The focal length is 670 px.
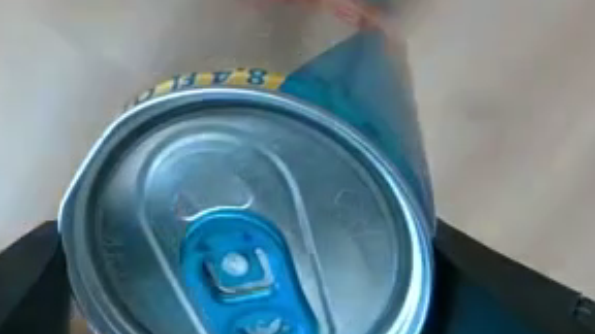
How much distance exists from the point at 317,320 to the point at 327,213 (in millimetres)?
17

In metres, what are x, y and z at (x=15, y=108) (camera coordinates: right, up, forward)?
(-0.127, 0.026, 0.286)

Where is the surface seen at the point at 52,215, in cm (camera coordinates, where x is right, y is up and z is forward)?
(-11.6, -2.3, 30.5)

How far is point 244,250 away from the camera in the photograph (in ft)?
0.308

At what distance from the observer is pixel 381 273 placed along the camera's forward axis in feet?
0.312

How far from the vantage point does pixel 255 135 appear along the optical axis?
88mm

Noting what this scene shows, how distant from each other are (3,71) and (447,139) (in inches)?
7.53

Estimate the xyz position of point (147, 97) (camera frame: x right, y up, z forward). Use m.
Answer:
(-0.020, 0.009, 0.086)

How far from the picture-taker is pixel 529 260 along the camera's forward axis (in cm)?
30.1

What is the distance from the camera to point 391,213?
0.301 ft

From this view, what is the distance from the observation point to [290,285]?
9.6 cm

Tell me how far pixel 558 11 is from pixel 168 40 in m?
0.147

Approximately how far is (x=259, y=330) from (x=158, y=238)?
0.066ft

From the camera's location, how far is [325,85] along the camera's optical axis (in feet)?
0.298

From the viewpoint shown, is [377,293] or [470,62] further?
[470,62]

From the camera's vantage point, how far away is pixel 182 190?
0.092m

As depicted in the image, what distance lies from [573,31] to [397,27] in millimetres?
62

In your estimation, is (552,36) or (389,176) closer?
(389,176)

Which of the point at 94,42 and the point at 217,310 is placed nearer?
the point at 217,310

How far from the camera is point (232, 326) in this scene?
99 millimetres
